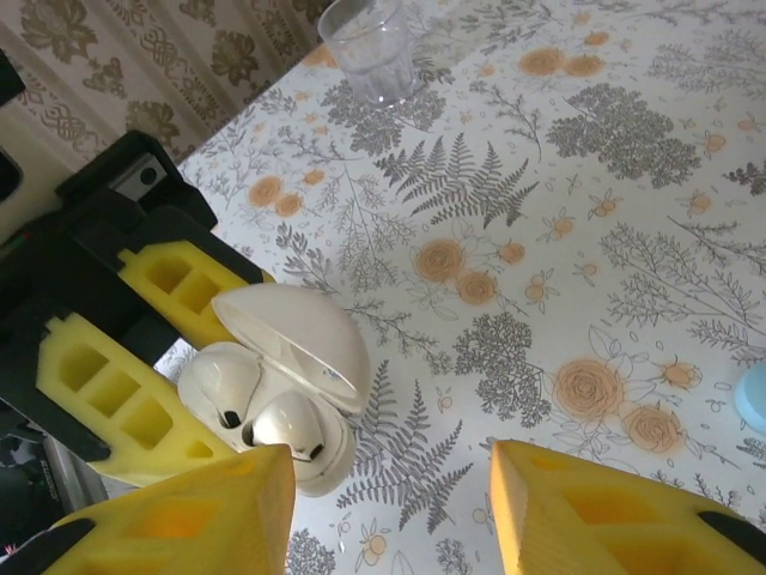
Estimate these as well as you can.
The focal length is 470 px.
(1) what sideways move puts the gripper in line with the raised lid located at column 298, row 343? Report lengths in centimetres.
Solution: Left by 2.0 centimetres.
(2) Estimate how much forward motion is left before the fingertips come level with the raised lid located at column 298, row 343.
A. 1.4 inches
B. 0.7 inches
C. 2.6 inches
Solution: B.
